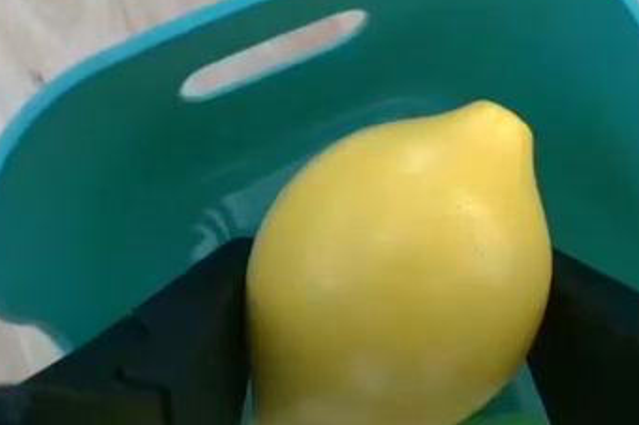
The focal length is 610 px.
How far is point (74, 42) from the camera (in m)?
0.144
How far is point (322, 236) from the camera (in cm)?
8.1
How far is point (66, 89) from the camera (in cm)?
8.2
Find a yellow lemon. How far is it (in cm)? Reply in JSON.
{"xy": [401, 262], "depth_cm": 7.8}
